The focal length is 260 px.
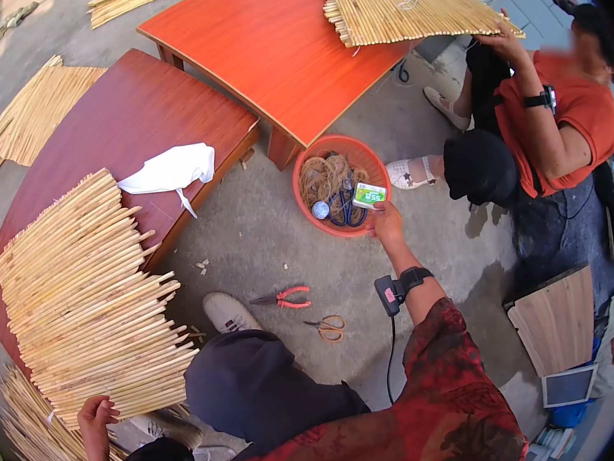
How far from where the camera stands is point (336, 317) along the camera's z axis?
694 mm

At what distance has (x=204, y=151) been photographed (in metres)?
0.422

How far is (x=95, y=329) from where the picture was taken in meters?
0.344

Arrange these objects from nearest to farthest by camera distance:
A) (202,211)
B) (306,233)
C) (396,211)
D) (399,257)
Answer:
(399,257) → (396,211) → (202,211) → (306,233)

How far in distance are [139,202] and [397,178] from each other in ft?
2.328

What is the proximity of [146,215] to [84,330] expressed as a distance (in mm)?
285

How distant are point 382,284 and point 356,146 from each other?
0.418 meters

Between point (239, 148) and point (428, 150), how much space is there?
721 millimetres

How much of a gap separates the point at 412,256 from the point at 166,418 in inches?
30.80

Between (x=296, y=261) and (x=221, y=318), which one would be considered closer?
(x=221, y=318)

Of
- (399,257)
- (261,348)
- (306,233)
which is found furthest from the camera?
(306,233)

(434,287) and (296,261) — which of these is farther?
(296,261)

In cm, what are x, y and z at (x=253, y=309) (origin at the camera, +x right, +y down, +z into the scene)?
(-13.8, 20.9, 63.8)

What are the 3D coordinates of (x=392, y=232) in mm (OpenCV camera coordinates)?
(166, 3, 473)

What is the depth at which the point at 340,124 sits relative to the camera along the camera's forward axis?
0.759m

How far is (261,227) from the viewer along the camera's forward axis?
670mm

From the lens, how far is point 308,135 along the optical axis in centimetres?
45.1

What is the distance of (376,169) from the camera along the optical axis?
27.49 inches

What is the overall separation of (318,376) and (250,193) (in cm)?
56.2

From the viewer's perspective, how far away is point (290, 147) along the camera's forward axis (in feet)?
1.891

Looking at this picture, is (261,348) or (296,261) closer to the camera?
(261,348)

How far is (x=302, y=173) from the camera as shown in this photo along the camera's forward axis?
65.5 centimetres

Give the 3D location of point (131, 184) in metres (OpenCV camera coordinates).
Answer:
(-0.341, -0.093, 0.407)
